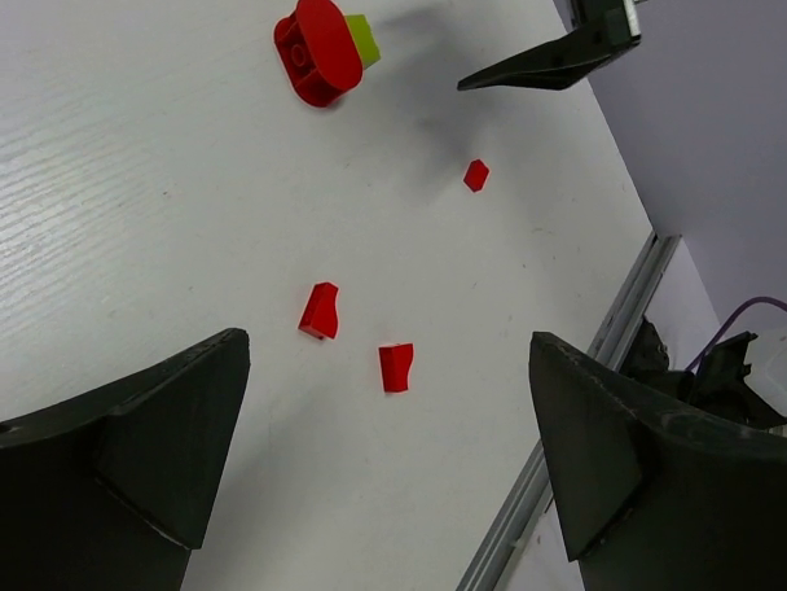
Counting only the direction the gripper points, the lime green brick is ahead of the jaw tips by 10.7 inches.
To grasp the lime green brick, the jaws have to slide left.
